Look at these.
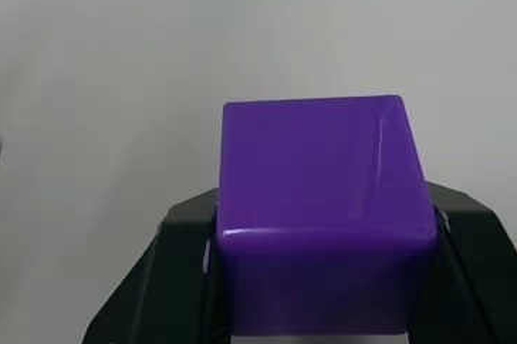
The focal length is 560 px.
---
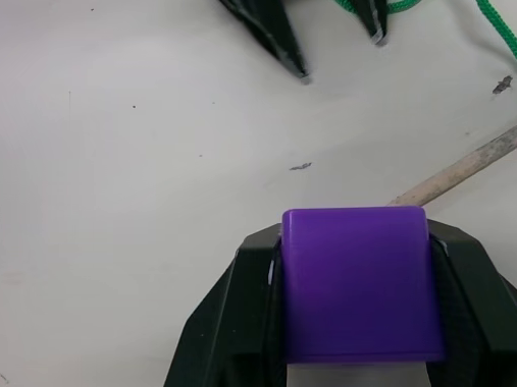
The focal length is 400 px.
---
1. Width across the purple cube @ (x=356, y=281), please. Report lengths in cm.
2.7
